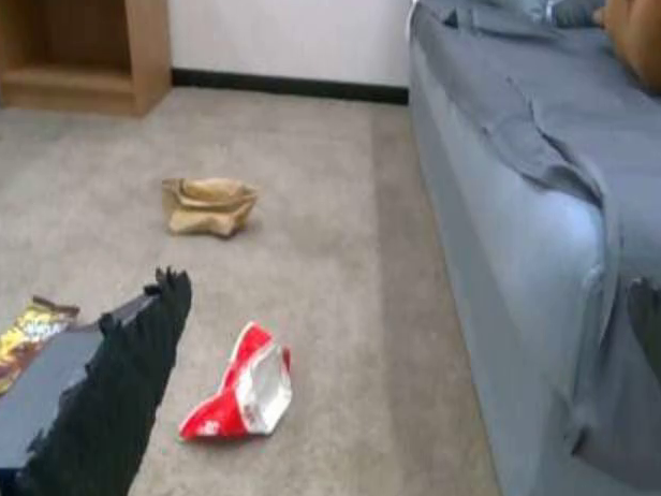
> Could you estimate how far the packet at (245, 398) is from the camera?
Somewhere near 62.1 cm.
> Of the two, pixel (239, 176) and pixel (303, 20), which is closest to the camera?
The closer one is pixel (239, 176).
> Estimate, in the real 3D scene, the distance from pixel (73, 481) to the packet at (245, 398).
Looks like 56.3 cm.
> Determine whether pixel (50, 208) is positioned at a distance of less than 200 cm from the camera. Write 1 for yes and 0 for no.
1
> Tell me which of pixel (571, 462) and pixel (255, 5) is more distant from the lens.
It would be pixel (255, 5).
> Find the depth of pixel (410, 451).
It's roughly 64.0 cm from the lens.
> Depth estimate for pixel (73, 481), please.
About 7.3 cm.
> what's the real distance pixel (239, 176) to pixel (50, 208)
Looks like 40.2 cm.
